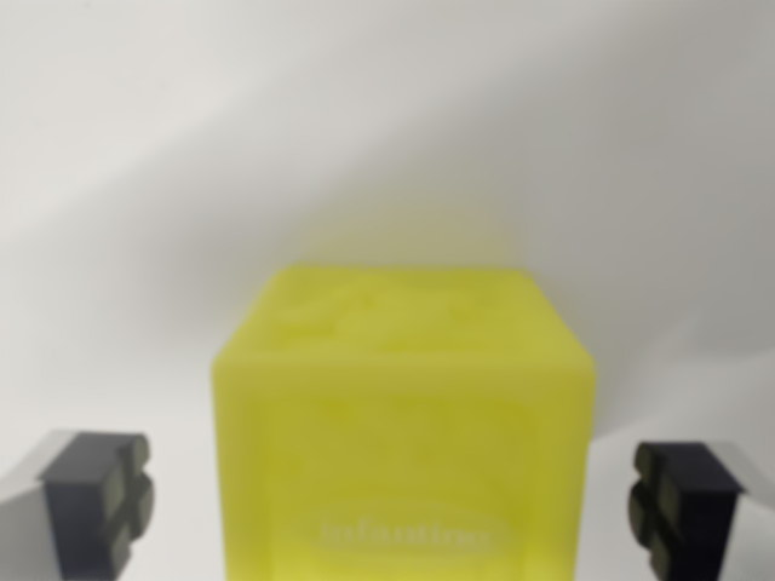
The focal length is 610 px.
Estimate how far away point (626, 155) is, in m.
0.131
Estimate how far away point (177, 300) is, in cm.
14.1
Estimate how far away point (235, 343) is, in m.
0.095
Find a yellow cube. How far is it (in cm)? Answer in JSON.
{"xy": [405, 408], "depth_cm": 9.1}
